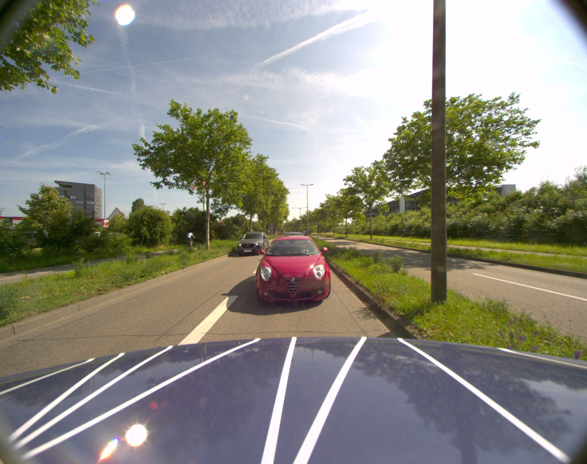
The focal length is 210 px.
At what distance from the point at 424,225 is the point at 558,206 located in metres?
17.2

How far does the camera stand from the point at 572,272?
732cm

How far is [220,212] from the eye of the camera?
2976 cm

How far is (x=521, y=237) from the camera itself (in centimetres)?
1997

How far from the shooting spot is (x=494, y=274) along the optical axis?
7955mm

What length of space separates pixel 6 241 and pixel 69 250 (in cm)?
326

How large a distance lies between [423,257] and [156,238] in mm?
21600

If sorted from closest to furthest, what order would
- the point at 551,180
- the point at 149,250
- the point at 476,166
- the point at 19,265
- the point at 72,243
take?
the point at 19,265 → the point at 476,166 → the point at 72,243 → the point at 149,250 → the point at 551,180

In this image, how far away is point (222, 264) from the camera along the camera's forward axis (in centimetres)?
1127

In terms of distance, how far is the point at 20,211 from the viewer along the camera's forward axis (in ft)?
56.5

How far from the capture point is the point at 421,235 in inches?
1396

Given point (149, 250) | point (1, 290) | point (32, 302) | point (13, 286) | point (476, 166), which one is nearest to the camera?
point (32, 302)

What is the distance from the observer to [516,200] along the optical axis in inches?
1004

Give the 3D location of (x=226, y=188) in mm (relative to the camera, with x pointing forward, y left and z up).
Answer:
(18039, 5975, 3982)

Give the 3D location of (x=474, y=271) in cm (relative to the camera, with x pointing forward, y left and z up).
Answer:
(857, -747, -155)

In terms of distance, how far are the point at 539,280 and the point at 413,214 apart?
43626mm

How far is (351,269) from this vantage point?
291 inches

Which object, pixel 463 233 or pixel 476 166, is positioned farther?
pixel 463 233

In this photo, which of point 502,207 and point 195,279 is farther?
point 502,207

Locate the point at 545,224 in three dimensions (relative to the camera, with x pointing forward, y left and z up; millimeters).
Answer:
(18724, -22769, 897)

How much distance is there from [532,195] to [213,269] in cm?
3739

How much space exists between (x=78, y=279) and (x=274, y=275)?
7044 mm

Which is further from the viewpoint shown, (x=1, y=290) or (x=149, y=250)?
(x=149, y=250)
